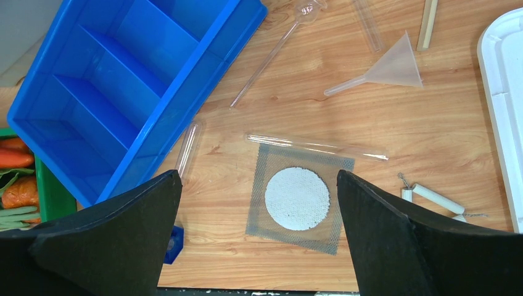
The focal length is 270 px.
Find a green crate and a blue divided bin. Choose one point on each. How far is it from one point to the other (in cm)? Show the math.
Green crate: at (57, 200), depth ≈ 41.2 cm
Blue divided bin: at (137, 55), depth ≈ 39.3 cm
Gap across the image ≈ 25.9 cm
Depth gap = 41.2 − 39.3 = 1.9 cm
Straight-line distance = √(gap across the image² + depth gap²) = √(25.9² + 1.9²) = 26.0 cm
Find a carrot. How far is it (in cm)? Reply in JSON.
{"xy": [15, 160], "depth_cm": 39.5}
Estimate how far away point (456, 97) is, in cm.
29.1
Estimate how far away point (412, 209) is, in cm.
8.9
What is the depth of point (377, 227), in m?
0.098
